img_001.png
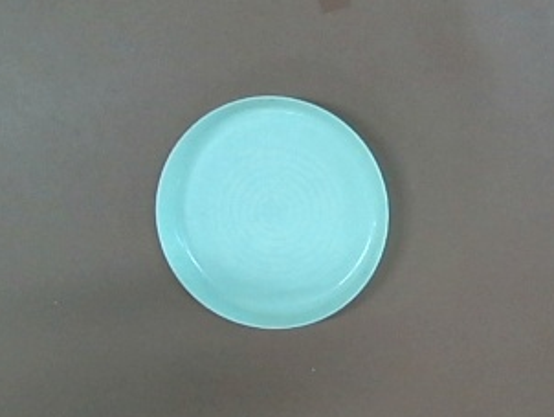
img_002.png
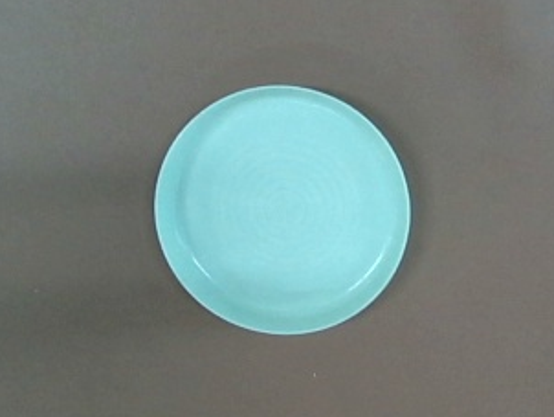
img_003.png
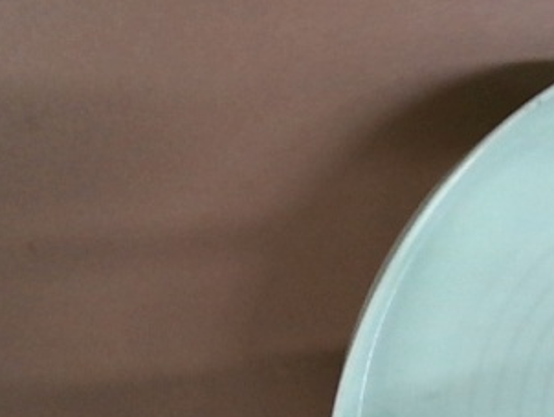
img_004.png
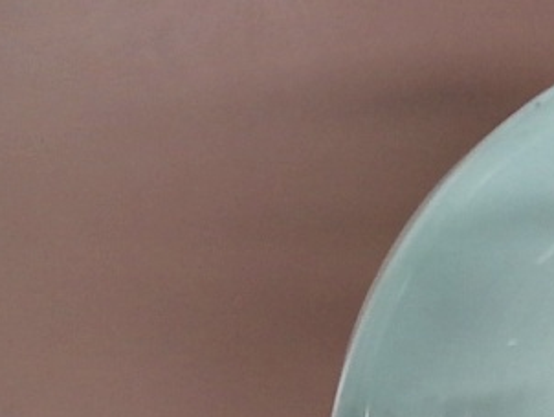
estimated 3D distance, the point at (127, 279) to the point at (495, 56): 35.9 cm.
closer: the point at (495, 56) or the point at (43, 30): The point at (495, 56).
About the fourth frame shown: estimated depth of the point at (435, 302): 16.3 cm.
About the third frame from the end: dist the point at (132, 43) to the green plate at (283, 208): 15.9 cm.
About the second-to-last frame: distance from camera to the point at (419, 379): 16.8 cm.
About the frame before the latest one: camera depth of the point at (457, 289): 16.6 cm.
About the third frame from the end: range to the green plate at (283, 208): 53.3 cm.
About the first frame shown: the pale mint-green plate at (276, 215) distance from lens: 58.0 cm.
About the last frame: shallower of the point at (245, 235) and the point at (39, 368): The point at (245, 235).
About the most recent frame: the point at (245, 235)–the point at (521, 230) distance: 38.3 cm.
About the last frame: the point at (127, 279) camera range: 61.2 cm.
